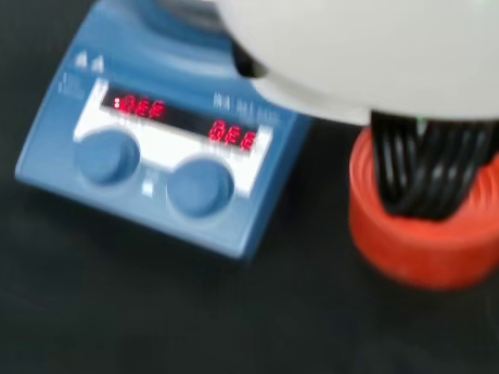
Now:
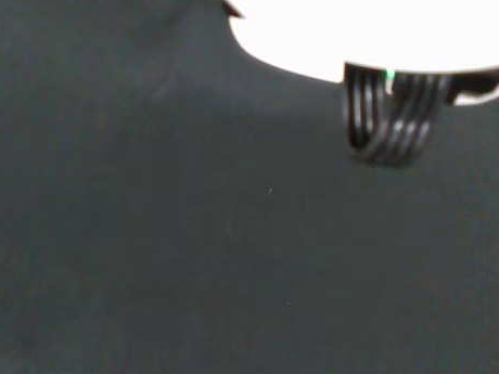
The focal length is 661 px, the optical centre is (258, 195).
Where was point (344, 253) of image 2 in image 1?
out of view
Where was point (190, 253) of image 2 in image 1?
out of view
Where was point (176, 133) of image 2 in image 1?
out of view
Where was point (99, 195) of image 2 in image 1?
out of view
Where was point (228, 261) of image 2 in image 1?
out of view
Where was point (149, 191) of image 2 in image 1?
out of view
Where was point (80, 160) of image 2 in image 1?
out of view
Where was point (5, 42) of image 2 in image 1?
out of view
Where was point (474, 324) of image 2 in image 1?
out of view
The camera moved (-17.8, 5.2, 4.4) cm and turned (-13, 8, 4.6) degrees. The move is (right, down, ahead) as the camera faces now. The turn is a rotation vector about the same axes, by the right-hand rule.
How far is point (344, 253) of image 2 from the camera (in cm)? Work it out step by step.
Match in image 1: out of view, so can't triangulate
Depth by eye ≈ 30.9 cm
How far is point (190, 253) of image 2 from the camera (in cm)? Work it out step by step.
Match in image 1: out of view, so can't triangulate
Depth by eye ≈ 31.4 cm
